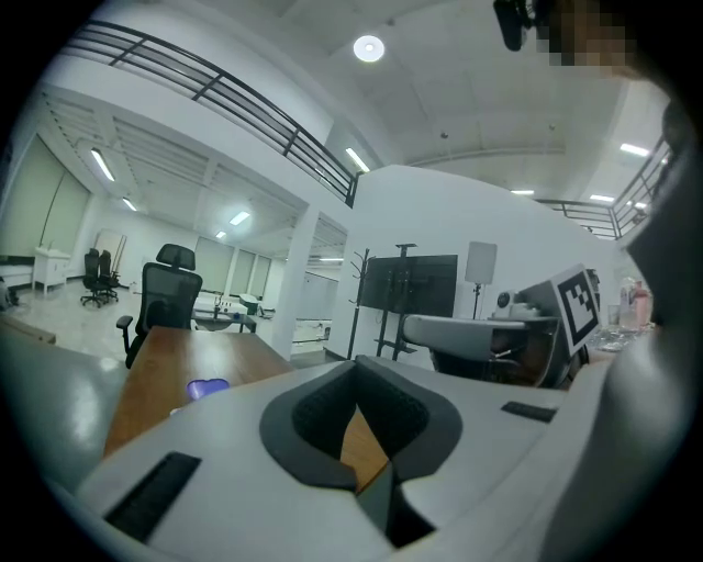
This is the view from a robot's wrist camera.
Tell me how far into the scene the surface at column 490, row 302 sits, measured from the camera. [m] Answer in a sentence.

From the viewpoint of this photo, the surface at column 490, row 302 is 1.6 m away.

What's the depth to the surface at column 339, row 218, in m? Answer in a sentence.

In camera coordinates, the surface at column 339, row 218 has a depth of 2.9 m.

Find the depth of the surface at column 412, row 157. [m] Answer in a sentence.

The estimated depth of the surface at column 412, row 157 from the camera is 4.8 m.

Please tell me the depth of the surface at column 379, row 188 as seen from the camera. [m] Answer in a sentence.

By my estimate, the surface at column 379, row 188 is 2.9 m from the camera.

